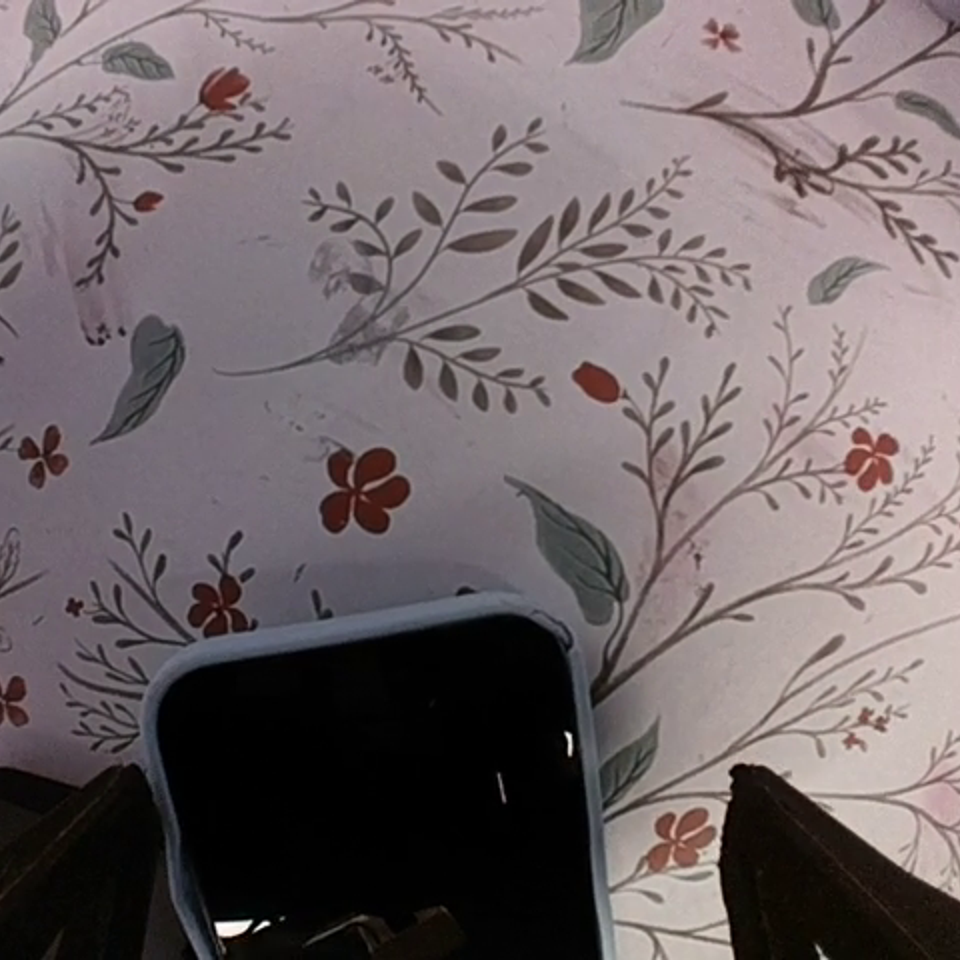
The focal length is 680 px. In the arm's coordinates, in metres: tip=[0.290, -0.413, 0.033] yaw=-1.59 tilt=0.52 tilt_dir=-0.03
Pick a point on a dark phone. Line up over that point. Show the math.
Dark phone: pixel (397, 775)
Spot straight below the gripper: (436, 788)
Error right in the image ~ -0.006 m
Error up in the image ~ 0.003 m
Image right, in the arm's axes = (cos(yaw), sin(yaw)) = (cos(-1.59), sin(-1.59)) = (-0.019, -1.000)
Image up, in the arm's axes = (-sin(yaw), cos(yaw)) = (1.000, -0.019)
Move = error right * image right + error up * image up = -0.006 * (-0.019, -1.000) + 0.003 * (1.000, -0.019) = (0.003, 0.006) m
Goal = tip + move = (0.290, -0.413) + (0.003, 0.006) = (0.293, -0.407) m
Distance to move = sqrt(0.003**2 + 0.006**2) = 0.007 m
Lined up before moving (within 0.02 m)? 0.007 < 0.02, so yes
